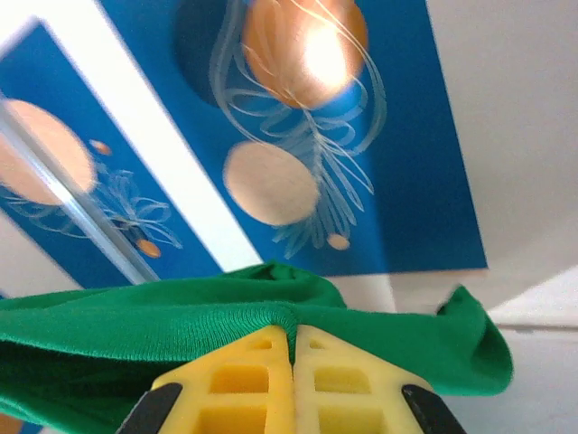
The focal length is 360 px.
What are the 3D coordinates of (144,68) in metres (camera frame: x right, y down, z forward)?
(-0.224, -0.232, 0.551)

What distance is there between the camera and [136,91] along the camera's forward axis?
0.584 metres

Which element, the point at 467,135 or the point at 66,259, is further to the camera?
the point at 66,259

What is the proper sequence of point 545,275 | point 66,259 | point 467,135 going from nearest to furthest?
point 467,135 → point 545,275 → point 66,259

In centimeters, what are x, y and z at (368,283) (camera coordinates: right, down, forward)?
(15.5, 12.6, 67.3)

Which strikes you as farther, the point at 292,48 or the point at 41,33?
the point at 41,33

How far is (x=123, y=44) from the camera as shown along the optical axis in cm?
53.8

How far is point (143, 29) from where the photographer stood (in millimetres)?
509

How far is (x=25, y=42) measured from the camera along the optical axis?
23.72 inches

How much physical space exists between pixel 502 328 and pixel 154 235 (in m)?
0.734

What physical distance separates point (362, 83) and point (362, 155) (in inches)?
4.08

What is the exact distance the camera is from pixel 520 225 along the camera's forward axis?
1.603 feet

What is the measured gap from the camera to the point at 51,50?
59.3 cm

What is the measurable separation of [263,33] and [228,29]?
0.049m

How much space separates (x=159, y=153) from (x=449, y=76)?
0.495m

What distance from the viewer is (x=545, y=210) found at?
46.2cm

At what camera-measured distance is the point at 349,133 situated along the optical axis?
19.52 inches
